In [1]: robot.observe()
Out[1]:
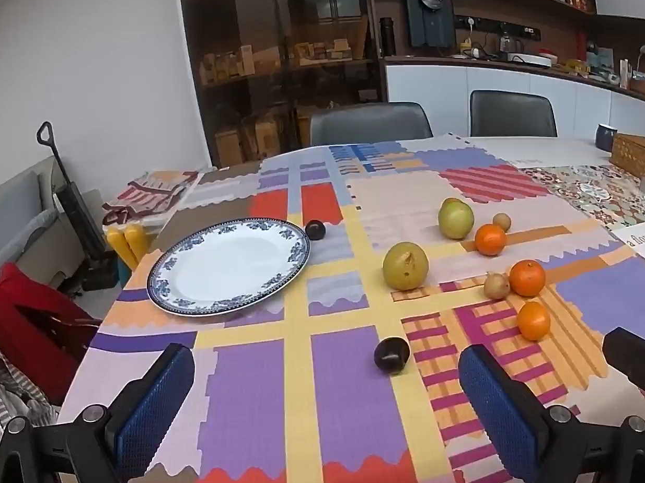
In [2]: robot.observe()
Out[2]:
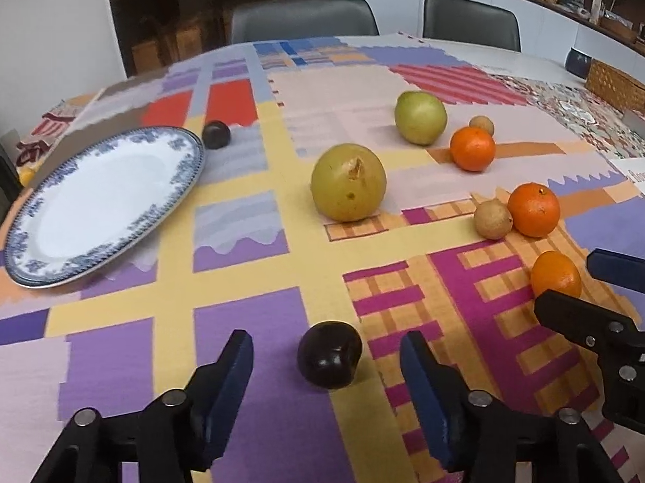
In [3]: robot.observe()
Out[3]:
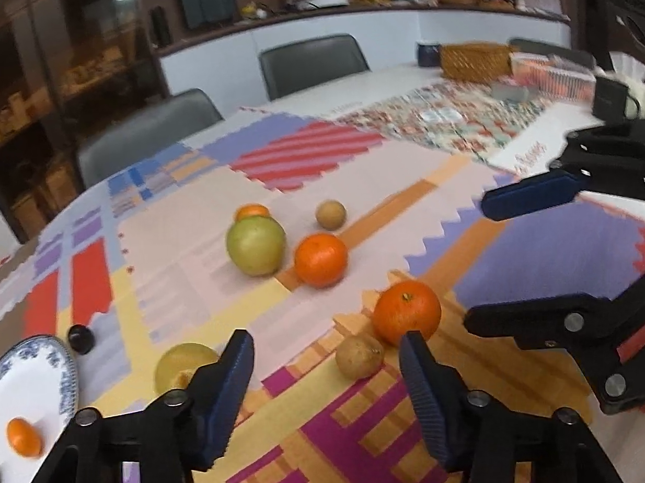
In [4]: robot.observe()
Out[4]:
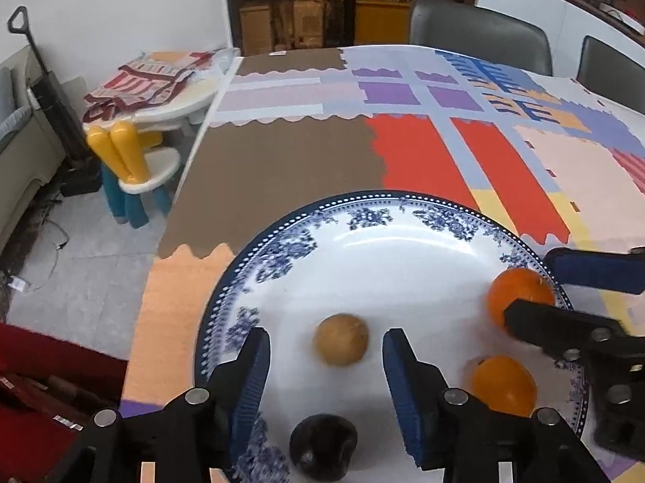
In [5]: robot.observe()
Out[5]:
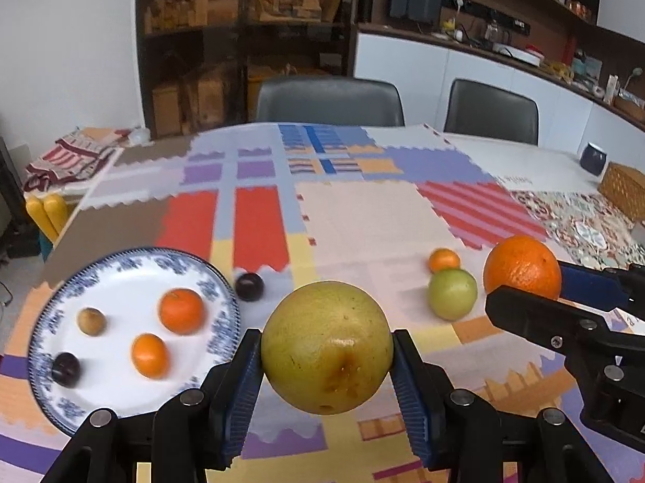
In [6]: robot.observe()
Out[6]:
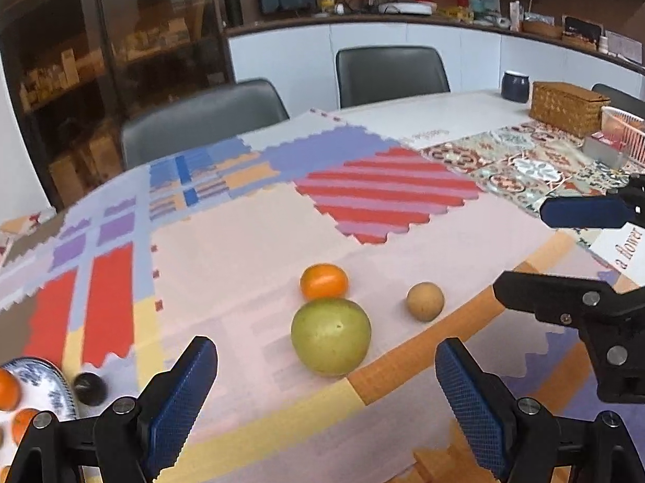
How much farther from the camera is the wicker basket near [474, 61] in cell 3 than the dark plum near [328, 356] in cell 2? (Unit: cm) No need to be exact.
49cm
